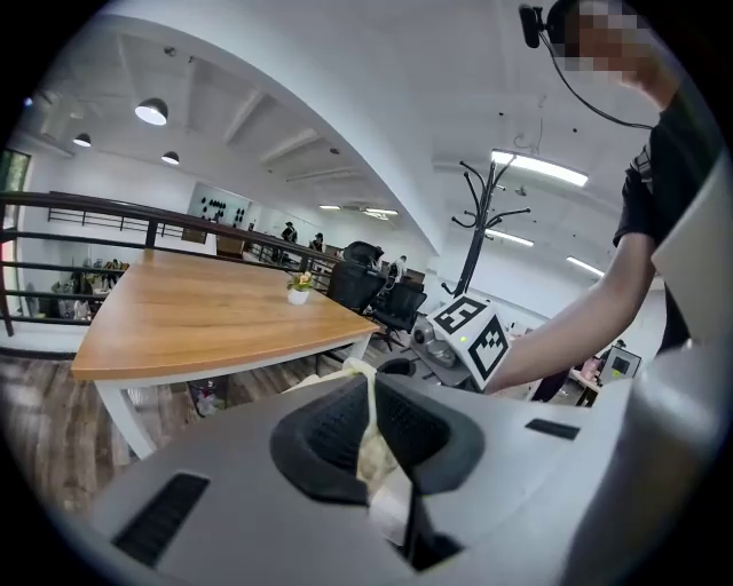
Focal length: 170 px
The surface at (483, 356) appears at a camera distance of 147 mm.
The surface at (250, 356) appears at a camera distance of 341 mm.
The surface at (433, 263) appears at a camera distance of 5214 mm.
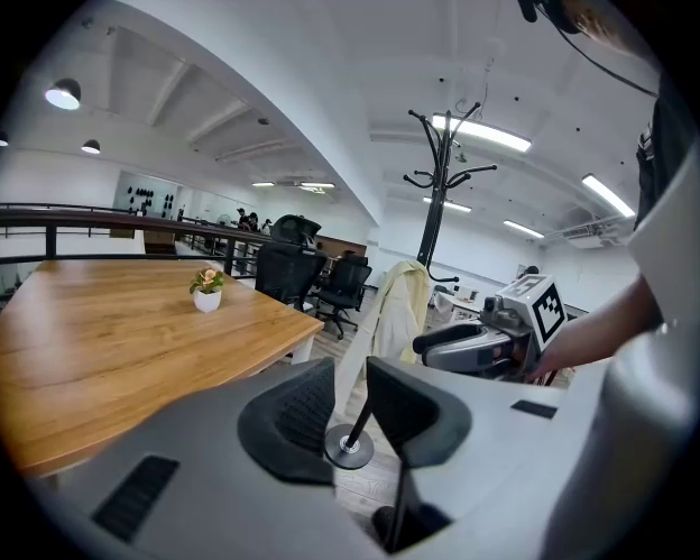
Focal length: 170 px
The surface at (491, 240) appears at a camera distance of 4107 mm.
The black coat rack at (436, 204) appears at a camera distance of 530 mm.
The surface at (466, 147) appears at a camera distance of 2128 mm.
